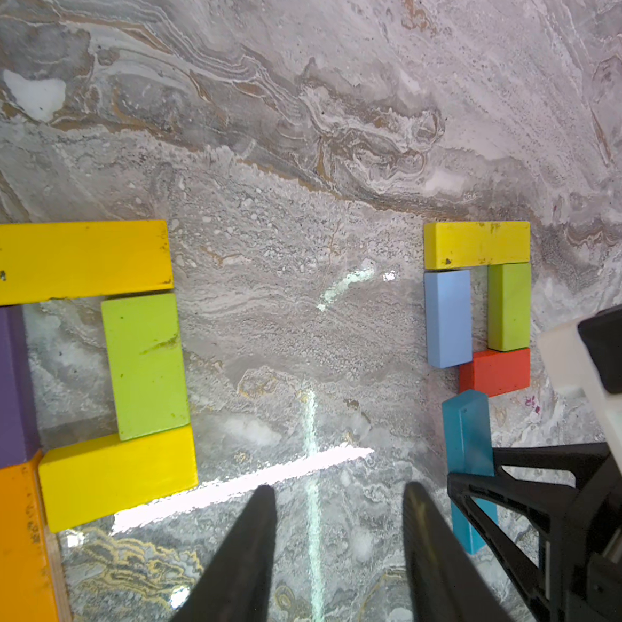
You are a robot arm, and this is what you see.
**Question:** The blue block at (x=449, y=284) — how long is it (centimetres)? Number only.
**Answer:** 6.0

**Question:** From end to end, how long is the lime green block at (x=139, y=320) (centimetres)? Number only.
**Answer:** 6.0

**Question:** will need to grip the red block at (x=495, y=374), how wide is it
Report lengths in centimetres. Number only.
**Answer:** 3.2

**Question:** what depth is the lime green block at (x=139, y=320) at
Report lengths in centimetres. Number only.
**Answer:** 16.2

